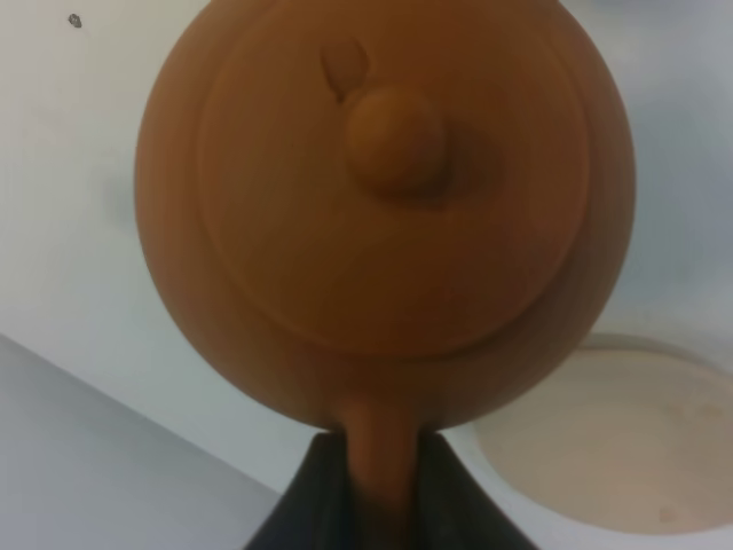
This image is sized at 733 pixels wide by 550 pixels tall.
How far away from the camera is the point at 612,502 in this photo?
0.280 metres

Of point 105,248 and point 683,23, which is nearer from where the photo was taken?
point 683,23

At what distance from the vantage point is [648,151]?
8.62 inches

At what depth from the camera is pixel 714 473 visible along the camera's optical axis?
10.29 inches

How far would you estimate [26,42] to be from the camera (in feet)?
0.770

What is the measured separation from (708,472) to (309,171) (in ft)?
0.757

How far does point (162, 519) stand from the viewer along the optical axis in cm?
34.0

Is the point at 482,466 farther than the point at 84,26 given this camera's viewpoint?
Yes

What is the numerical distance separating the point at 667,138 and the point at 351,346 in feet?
0.520

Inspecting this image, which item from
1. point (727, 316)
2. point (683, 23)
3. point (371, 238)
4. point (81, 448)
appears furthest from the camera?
point (81, 448)

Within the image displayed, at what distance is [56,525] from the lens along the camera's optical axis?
33.5 cm

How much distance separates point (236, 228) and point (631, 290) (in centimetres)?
19.4

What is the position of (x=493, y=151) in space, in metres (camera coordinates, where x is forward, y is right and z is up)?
(0.099, 0.018, 0.017)

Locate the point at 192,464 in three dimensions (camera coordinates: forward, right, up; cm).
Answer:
(34.5, -8.5, -9.5)

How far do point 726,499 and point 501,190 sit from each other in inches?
8.91

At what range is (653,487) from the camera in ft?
0.891

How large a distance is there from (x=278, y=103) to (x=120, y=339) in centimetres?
25.6

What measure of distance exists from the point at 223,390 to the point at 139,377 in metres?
0.050

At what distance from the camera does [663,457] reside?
0.263 m

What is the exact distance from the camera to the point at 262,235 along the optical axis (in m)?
0.097

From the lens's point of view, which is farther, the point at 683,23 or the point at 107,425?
the point at 107,425

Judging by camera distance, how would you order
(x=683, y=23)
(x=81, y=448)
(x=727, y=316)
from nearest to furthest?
1. (x=683, y=23)
2. (x=727, y=316)
3. (x=81, y=448)

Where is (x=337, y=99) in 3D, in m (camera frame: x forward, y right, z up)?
(0.097, -0.004, 0.024)
